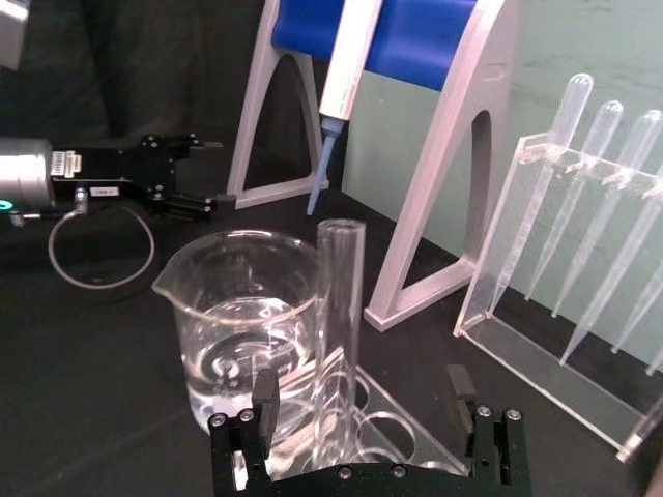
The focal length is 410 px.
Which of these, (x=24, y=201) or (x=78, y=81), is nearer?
(x=24, y=201)

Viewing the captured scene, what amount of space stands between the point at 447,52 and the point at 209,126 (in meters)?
0.644

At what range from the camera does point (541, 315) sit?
1.339ft

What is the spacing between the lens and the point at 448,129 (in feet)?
1.005

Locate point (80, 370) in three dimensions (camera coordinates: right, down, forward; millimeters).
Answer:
(-196, 95, 316)

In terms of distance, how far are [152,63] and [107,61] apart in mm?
75

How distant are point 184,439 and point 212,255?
12.9cm

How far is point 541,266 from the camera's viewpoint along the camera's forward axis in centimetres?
32.7

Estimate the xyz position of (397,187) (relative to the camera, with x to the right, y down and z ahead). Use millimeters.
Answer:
(156, -145, 960)

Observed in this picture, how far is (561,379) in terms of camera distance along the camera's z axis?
34.3cm

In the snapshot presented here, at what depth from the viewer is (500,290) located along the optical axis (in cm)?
35.8

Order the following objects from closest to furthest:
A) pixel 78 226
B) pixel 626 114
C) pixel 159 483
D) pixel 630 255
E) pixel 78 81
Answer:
pixel 159 483 → pixel 630 255 → pixel 78 226 → pixel 626 114 → pixel 78 81

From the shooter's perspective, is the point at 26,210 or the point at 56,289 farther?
the point at 56,289

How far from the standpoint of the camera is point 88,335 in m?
0.346

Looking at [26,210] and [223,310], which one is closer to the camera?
[223,310]

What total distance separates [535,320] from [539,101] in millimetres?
427

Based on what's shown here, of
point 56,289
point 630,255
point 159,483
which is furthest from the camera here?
point 56,289

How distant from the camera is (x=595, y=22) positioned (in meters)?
0.570

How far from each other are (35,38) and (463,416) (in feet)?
2.514

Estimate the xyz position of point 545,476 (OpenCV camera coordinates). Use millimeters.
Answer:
(146, 155, 276)

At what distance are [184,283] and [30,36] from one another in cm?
59.8

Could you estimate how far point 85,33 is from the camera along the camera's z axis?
638 mm

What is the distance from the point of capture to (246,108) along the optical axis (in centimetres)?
51.8
